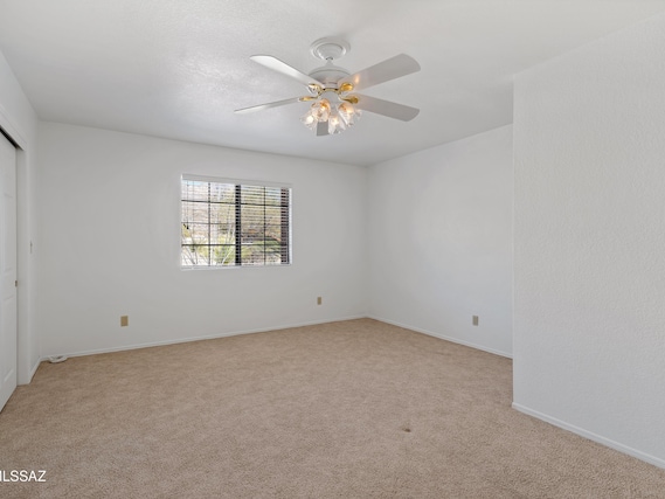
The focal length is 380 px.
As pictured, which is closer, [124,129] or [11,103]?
[11,103]

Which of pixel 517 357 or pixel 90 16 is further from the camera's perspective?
pixel 517 357

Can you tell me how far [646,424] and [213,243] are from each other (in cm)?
422

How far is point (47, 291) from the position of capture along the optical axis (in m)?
3.68

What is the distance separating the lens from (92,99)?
3075 mm

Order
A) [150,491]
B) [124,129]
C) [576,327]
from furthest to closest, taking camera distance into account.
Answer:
[124,129]
[576,327]
[150,491]

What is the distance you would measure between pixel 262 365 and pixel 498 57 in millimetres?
3138

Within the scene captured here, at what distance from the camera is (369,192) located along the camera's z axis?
5.87 metres

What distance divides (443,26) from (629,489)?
2.55 meters

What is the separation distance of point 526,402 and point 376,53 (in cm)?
254

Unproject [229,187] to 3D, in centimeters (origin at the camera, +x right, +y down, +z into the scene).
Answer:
(-132, -79, 478)

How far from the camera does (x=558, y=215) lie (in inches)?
98.0

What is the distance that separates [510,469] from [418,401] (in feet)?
2.83

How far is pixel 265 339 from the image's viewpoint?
178 inches

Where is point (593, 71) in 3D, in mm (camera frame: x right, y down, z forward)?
(1571, -1074, 2342)

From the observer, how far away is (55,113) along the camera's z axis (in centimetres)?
341

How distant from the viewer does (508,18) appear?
2.07 metres

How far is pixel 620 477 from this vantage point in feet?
6.44

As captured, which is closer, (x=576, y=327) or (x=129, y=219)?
(x=576, y=327)

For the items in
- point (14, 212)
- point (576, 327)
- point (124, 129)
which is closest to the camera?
point (576, 327)

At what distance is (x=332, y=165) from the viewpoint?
558 centimetres

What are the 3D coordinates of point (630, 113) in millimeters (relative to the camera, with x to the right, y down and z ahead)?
(1668, -760, 2181)

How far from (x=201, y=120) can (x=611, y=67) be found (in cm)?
321
